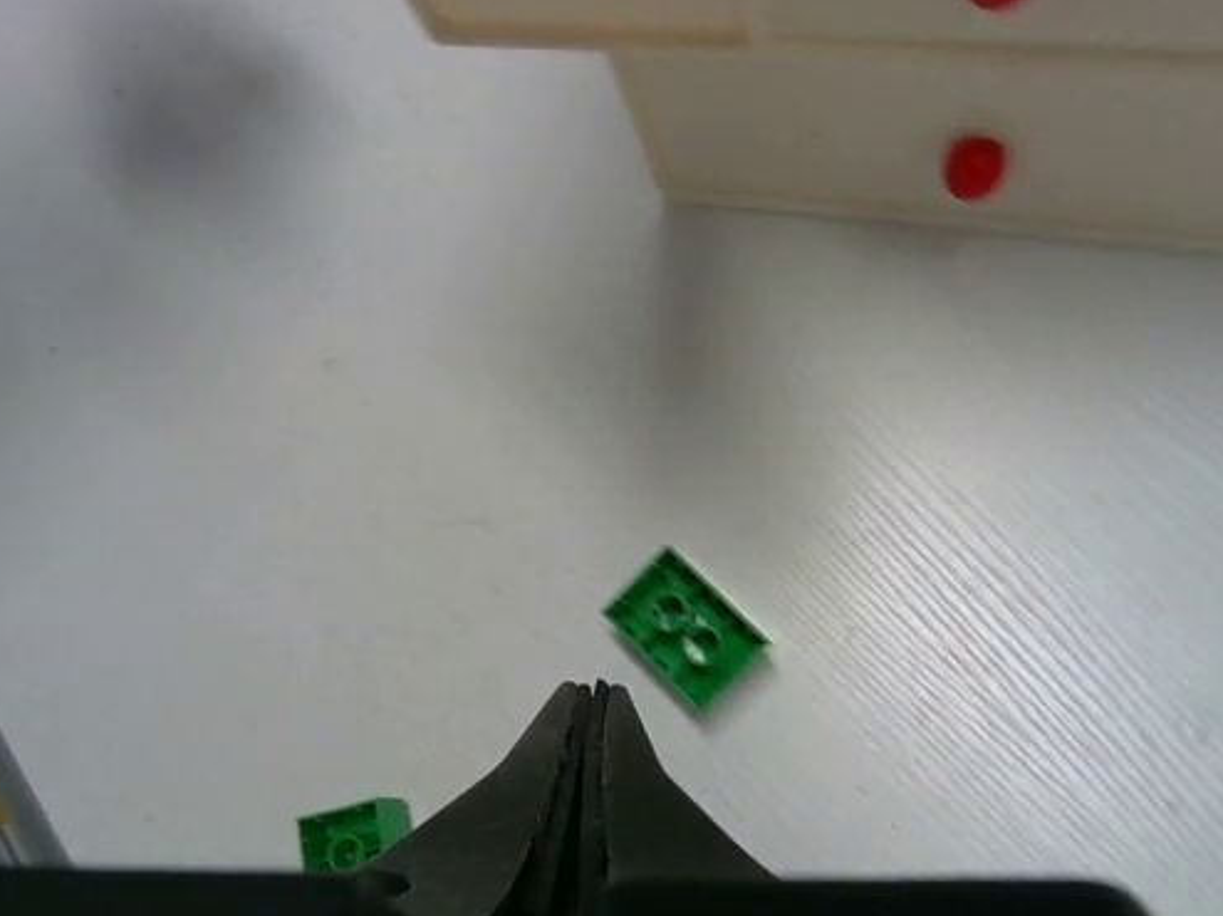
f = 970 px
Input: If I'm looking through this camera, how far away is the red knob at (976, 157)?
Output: about 298 millimeters
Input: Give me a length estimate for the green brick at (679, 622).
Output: about 47 millimeters
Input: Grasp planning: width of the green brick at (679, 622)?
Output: about 33 millimeters
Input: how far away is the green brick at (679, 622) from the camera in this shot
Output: about 314 millimeters
